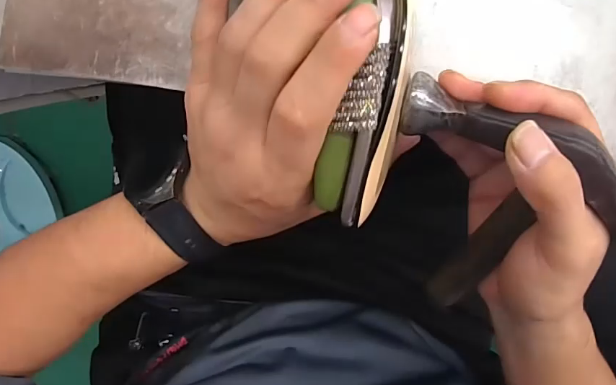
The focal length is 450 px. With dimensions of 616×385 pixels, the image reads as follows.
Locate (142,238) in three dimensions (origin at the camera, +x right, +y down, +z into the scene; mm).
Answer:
(-93, 26, 238)

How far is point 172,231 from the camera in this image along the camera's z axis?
0.788 feet

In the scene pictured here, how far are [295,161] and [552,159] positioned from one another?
104 mm

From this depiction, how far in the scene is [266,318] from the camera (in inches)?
12.56

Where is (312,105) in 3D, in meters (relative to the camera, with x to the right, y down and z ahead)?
(0.002, -0.031, 0.156)

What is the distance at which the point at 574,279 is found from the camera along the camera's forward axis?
171 mm

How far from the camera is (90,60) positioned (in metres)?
0.228

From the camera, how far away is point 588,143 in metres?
0.160

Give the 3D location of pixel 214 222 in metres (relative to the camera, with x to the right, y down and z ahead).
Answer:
(-0.050, 0.016, 0.237)

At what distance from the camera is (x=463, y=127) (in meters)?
0.185

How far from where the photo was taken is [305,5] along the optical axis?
149 millimetres

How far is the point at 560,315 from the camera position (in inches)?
7.68

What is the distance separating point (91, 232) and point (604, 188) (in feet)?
0.876

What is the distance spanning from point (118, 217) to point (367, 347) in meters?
0.189

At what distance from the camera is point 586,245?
6.44 inches
